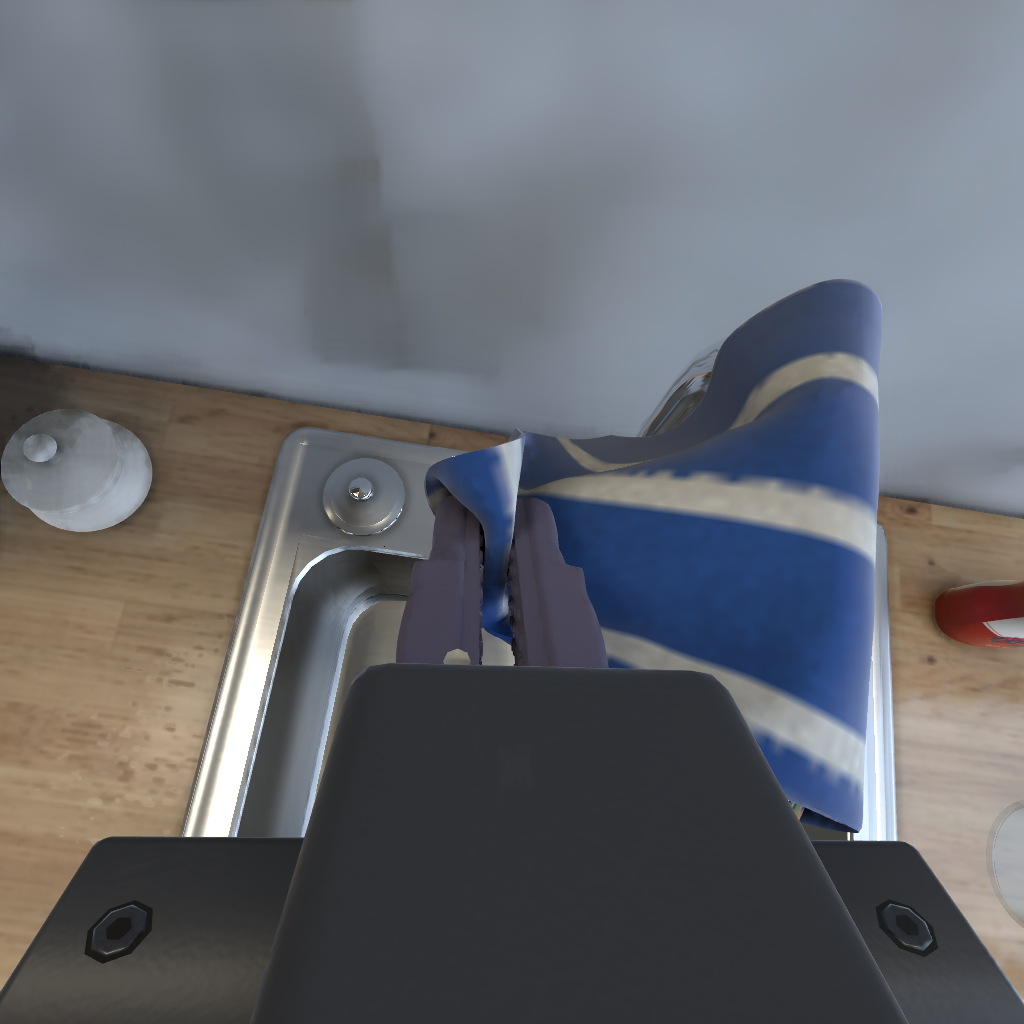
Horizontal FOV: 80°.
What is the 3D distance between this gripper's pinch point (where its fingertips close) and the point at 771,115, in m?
0.189

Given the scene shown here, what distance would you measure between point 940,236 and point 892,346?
0.289 ft

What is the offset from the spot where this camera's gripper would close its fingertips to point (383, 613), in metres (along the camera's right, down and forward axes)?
(-0.134, 0.106, 0.490)

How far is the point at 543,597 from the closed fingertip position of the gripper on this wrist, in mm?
53

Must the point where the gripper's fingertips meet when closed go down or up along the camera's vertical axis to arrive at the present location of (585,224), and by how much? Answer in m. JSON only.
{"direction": "up", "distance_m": 0.140}

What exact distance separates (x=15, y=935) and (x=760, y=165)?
63.5 cm

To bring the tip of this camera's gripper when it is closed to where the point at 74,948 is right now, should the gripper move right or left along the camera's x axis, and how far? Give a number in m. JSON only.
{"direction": "left", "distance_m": 0.030}

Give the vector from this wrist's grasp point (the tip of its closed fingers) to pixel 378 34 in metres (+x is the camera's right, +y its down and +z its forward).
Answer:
(-0.042, -0.173, 0.048)

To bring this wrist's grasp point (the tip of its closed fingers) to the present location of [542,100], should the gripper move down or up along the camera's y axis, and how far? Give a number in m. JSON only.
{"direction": "up", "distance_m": 0.160}

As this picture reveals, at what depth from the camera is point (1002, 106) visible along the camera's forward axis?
0.693 ft

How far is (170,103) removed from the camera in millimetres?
257

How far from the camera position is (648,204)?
10.76 inches

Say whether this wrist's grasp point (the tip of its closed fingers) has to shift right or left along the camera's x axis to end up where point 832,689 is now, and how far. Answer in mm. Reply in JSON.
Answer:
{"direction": "right", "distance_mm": 80}

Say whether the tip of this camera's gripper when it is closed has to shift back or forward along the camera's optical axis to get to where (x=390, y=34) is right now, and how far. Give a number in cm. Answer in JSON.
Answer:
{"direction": "forward", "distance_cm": 4.8}

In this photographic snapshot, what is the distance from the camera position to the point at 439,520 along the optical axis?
5.89 inches

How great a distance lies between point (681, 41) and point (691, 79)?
14 mm

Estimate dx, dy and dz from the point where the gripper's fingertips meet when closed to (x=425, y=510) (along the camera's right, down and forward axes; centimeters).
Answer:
(-6.8, -0.5, 34.7)

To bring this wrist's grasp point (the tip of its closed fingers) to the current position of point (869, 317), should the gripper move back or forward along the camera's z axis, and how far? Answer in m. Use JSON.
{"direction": "forward", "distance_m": 0.020}

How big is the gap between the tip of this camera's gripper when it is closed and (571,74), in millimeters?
172

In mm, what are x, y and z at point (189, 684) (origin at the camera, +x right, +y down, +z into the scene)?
(-246, 132, 466)
